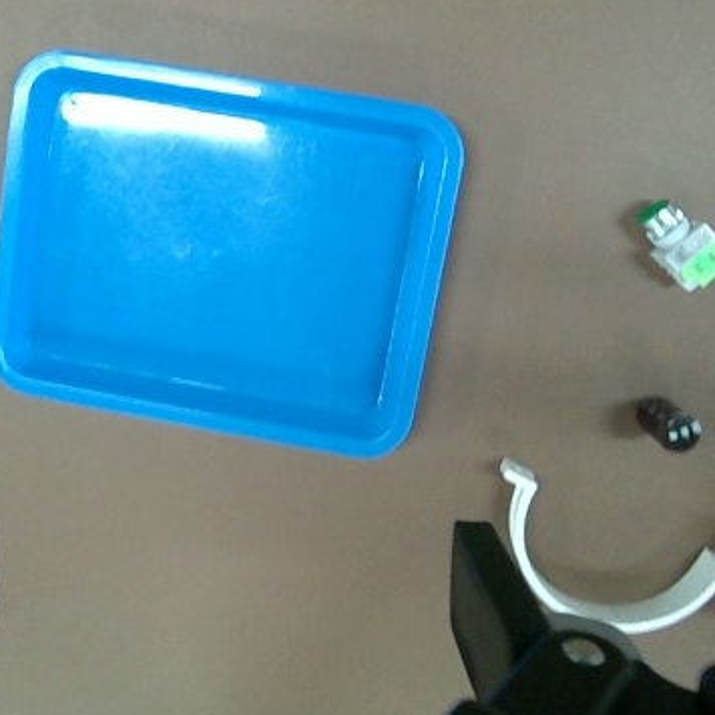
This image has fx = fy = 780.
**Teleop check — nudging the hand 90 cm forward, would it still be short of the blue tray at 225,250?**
No.

